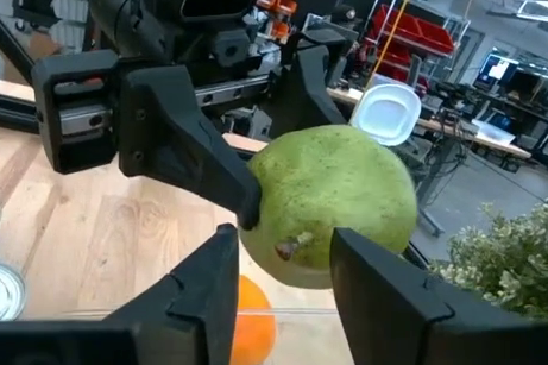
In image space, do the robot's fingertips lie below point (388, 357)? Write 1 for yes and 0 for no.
0
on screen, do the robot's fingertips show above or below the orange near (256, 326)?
above
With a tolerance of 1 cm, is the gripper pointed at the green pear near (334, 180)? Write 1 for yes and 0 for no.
0
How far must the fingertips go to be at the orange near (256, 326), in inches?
about 8 in
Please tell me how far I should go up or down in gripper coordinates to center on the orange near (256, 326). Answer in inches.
down by 6 in
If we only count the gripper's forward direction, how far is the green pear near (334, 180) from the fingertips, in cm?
about 4 cm
